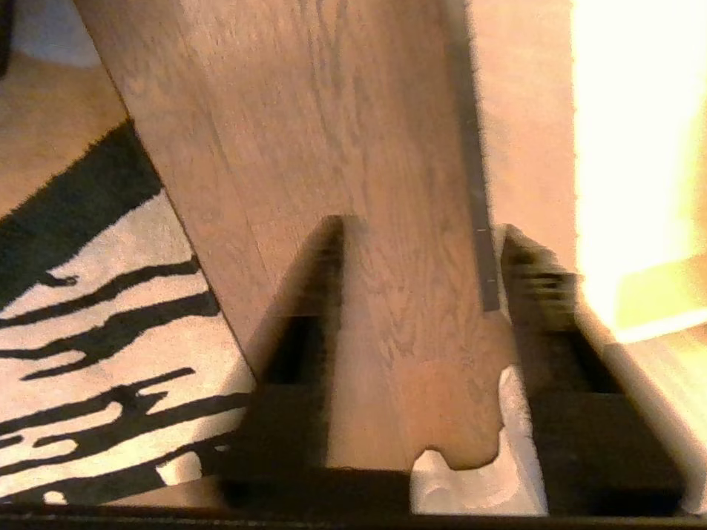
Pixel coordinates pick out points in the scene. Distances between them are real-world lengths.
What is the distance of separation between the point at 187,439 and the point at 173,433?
0.026 metres

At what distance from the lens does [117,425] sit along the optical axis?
31.27 inches

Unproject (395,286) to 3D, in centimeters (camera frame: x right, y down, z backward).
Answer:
(6.6, 3.3, -73.3)

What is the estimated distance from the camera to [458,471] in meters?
0.918

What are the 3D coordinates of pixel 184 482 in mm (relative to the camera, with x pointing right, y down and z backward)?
(-303, 391, -868)

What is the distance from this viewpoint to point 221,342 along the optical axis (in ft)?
2.437

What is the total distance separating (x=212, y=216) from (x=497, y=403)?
597 millimetres

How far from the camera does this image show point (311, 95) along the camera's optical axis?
59.4cm

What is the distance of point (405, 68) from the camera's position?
1.935ft

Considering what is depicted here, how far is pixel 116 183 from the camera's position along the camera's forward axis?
2.030 feet

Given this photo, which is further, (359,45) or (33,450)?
(33,450)

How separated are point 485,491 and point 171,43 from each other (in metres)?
0.863

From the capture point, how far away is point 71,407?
77.0 centimetres

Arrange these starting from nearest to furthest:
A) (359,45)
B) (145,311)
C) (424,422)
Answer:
1. (359,45)
2. (145,311)
3. (424,422)

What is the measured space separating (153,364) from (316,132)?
17.10 inches

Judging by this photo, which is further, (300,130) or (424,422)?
(424,422)

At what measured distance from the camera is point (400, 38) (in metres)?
0.574
